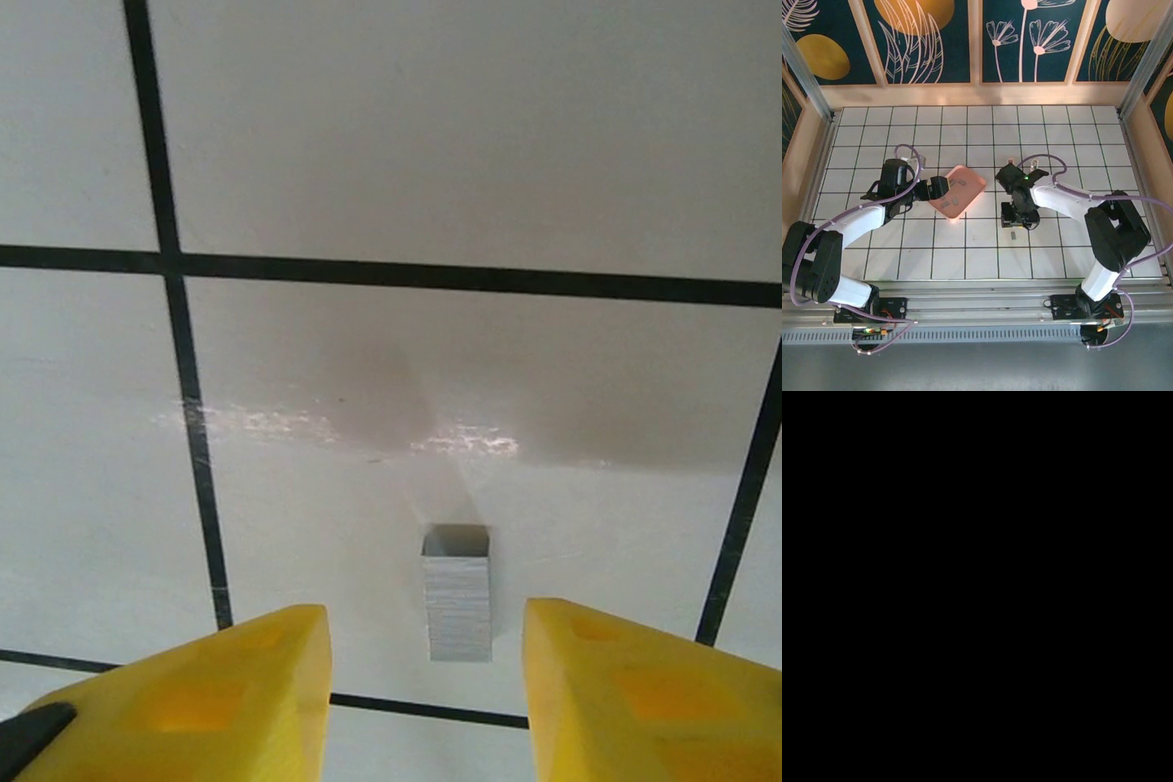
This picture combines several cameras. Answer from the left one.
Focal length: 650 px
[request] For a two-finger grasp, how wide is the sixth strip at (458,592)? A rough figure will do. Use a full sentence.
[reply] Side to side, the width of the sixth strip at (458,592) is about 13 mm.
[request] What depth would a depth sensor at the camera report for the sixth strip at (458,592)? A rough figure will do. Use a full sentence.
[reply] The range from the camera to the sixth strip at (458,592) is 127 mm.
